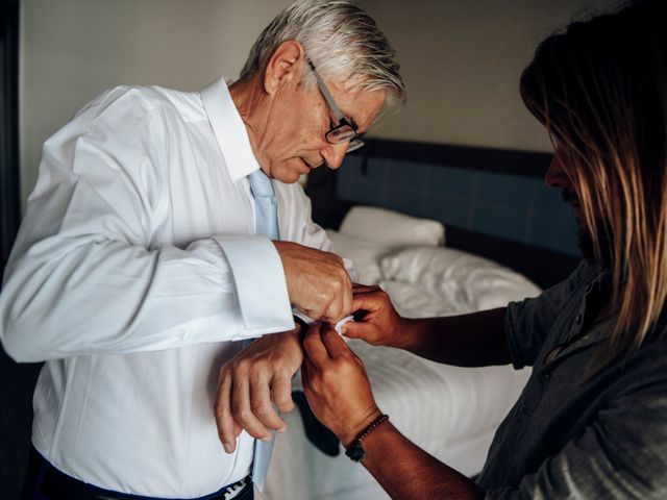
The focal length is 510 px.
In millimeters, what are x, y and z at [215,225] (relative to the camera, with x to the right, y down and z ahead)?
(-208, -43, 903)

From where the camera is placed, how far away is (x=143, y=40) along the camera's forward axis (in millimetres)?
3627

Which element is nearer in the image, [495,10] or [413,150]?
[495,10]

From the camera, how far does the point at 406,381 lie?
1.82 meters

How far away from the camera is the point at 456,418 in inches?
73.6

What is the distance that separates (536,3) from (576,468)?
2.51 metres

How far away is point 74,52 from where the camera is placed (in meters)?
3.52

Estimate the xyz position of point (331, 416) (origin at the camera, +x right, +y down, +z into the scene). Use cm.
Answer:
(0, 25, 79)

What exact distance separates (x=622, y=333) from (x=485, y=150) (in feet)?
7.49

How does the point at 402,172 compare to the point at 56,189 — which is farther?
the point at 402,172

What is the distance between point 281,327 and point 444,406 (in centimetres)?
130

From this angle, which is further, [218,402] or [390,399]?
[390,399]

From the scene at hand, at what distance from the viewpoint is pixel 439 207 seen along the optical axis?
308cm

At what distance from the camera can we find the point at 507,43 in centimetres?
263

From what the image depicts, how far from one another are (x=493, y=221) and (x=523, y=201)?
203mm

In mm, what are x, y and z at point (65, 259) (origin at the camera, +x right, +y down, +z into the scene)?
(-318, 12, 610)

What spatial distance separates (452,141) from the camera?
2988 millimetres

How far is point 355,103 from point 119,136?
426 millimetres

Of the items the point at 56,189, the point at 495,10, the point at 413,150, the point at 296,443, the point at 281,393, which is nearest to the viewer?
the point at 56,189

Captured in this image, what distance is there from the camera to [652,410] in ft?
1.78

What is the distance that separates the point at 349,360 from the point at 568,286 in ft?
1.58

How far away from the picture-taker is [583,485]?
57 centimetres

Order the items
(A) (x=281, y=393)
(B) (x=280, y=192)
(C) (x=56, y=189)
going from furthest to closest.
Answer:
(B) (x=280, y=192) → (A) (x=281, y=393) → (C) (x=56, y=189)
